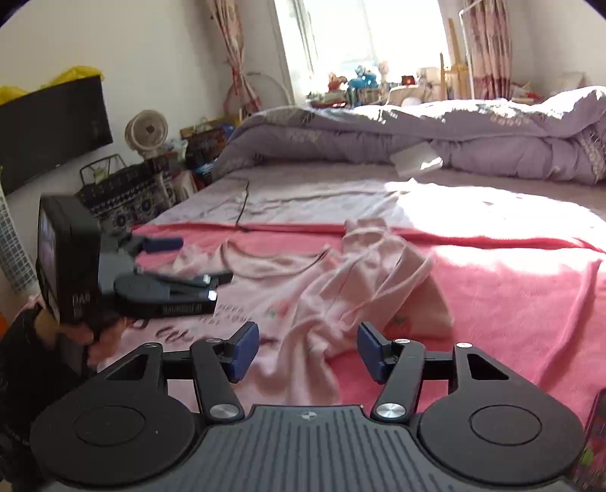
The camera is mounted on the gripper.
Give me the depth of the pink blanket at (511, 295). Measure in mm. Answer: 296
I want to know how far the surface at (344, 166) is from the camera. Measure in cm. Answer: 93
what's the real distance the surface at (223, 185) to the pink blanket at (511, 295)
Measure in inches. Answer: 37
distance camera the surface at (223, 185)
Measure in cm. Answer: 96
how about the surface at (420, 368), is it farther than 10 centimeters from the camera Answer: Nope
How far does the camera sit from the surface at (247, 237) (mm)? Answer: 534
